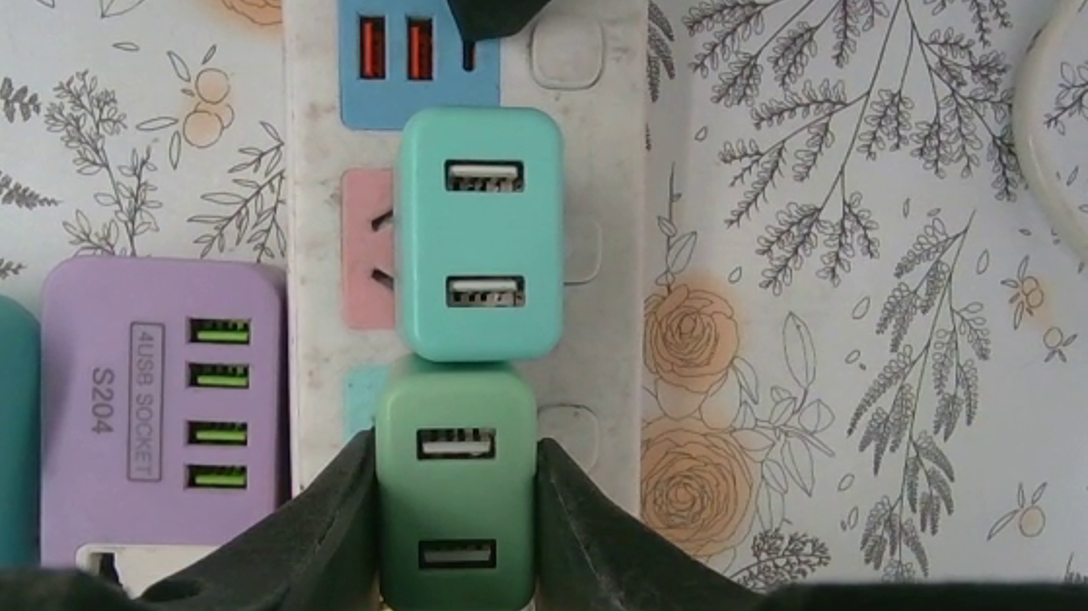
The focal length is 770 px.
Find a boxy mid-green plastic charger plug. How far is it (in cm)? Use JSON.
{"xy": [456, 497], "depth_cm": 12.2}
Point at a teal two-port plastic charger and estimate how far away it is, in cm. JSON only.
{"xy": [479, 232], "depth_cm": 11.9}
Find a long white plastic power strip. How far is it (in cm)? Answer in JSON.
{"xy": [612, 183], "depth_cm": 16.6}
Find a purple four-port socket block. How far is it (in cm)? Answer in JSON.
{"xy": [164, 405], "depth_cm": 16.1}
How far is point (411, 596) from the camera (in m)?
0.124
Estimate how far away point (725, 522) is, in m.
0.207
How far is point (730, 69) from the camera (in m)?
0.197
